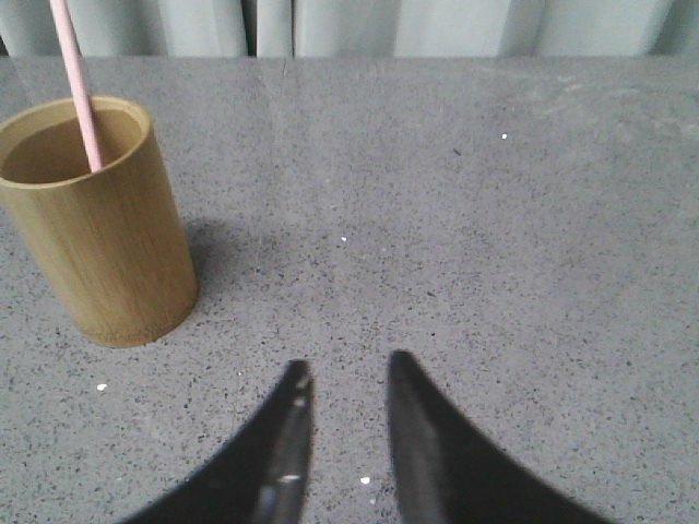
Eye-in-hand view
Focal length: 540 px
Report the depth value at pixel (x=194, y=302).
Answer: about 35.9 centimetres
Q: distance between pixel (x=194, y=302) and pixel (x=312, y=227)?
Answer: about 10.7 centimetres
What distance separates pixel (x=374, y=102) from the camera?
Answer: about 54.8 centimetres
How far does pixel (x=377, y=368) lie from the point of view of this shot?
Answer: about 32.6 centimetres
Does pixel (x=555, y=128) lie beyond 32 centimetres of the camera?
Answer: yes
